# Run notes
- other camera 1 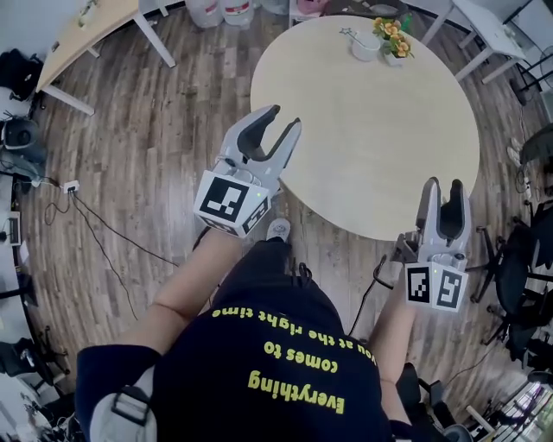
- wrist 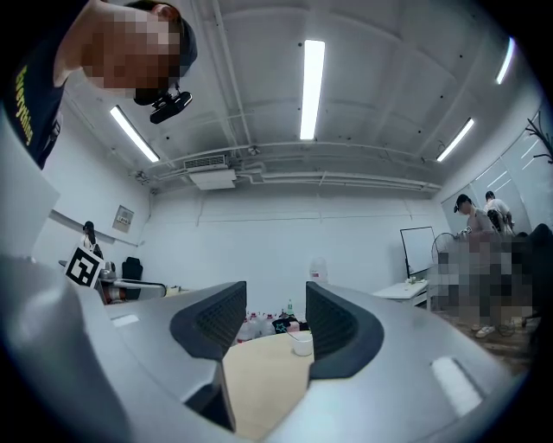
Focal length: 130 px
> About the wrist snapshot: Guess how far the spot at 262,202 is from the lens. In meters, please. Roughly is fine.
2.7 m
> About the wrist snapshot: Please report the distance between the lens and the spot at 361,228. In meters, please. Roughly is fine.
2.4 m
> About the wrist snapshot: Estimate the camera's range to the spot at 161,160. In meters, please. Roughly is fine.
2.2 m
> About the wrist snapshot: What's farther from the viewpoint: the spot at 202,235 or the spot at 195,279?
the spot at 202,235
